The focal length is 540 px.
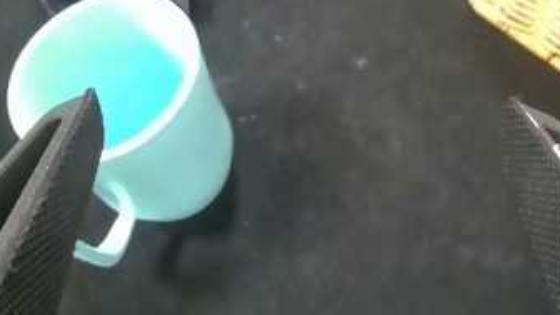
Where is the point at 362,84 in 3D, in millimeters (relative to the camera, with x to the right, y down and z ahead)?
(45, -40, 298)

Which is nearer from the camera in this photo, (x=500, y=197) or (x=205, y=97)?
(x=205, y=97)

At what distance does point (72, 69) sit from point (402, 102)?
16.6cm

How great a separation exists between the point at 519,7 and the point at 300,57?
0.117 m

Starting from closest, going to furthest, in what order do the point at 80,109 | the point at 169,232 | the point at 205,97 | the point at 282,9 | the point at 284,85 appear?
the point at 80,109, the point at 205,97, the point at 169,232, the point at 284,85, the point at 282,9

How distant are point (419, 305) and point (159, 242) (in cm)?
13.0

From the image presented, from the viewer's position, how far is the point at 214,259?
27.0 centimetres

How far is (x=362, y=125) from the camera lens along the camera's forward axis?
287mm

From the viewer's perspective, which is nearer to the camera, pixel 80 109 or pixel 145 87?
pixel 80 109

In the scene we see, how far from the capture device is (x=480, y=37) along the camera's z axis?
29.7 cm

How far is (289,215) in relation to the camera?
27.3 centimetres

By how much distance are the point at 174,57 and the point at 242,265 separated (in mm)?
105

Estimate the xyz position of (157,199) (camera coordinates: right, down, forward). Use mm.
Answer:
(-55, 19, 242)

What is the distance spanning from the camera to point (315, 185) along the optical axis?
0.909 ft

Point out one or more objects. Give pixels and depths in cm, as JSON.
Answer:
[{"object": "mug", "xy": [120, 109], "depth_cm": 26.9}]

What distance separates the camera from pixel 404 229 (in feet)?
0.853

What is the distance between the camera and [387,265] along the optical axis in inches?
10.02

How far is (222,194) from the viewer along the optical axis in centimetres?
28.4
